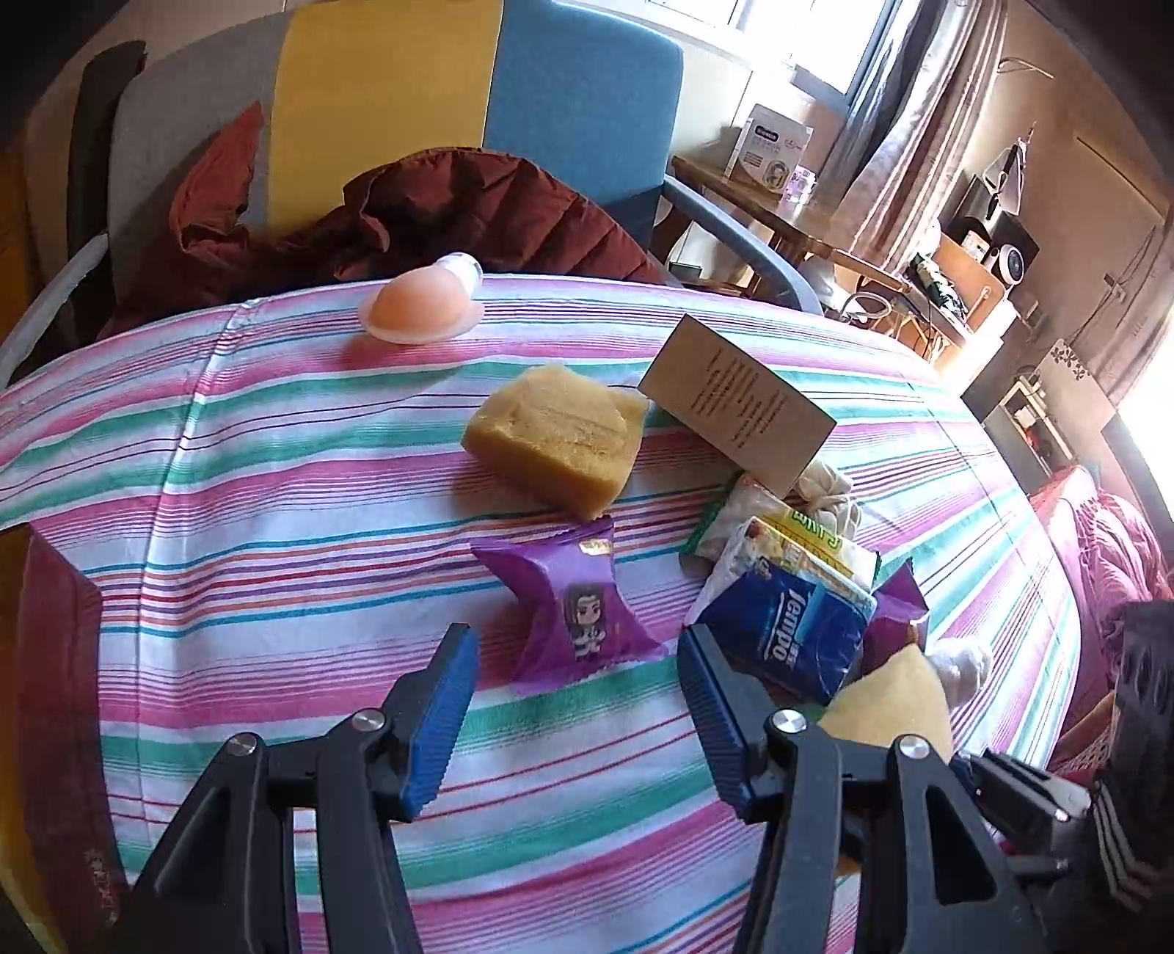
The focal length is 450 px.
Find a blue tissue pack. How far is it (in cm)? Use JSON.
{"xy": [776, 621], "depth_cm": 16.0}
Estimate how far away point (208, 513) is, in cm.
15.3
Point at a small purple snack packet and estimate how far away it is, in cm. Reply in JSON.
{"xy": [585, 627], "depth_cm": 14.1}
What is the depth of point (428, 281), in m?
0.23
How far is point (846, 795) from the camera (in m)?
0.06
